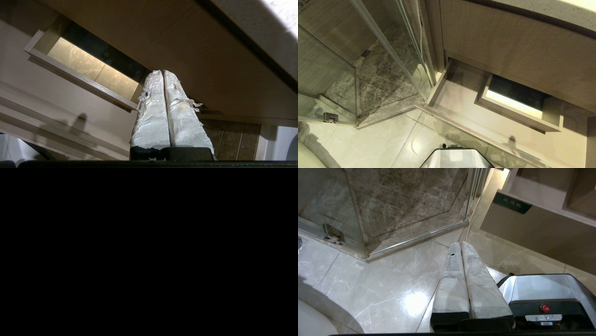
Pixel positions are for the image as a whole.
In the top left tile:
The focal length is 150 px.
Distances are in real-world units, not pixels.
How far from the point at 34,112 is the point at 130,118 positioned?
34.4cm

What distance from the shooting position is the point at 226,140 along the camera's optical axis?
624 mm

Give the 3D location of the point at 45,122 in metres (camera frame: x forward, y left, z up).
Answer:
(0.499, 0.354, -0.127)

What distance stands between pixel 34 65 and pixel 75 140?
0.997 feet

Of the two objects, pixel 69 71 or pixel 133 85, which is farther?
pixel 133 85

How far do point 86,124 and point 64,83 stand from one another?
6.91 inches

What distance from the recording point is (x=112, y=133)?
610mm

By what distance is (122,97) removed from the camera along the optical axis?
54.3 centimetres

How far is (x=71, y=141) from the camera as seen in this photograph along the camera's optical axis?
462 millimetres

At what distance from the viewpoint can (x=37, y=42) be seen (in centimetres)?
48.1

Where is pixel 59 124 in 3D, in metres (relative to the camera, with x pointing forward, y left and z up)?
(0.526, 0.321, -0.140)

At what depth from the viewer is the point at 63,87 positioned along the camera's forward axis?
552 mm

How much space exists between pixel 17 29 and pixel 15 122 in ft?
1.089

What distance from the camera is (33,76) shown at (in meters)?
0.520

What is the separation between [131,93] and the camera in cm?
67.3

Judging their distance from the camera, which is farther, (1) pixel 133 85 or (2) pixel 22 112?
(1) pixel 133 85
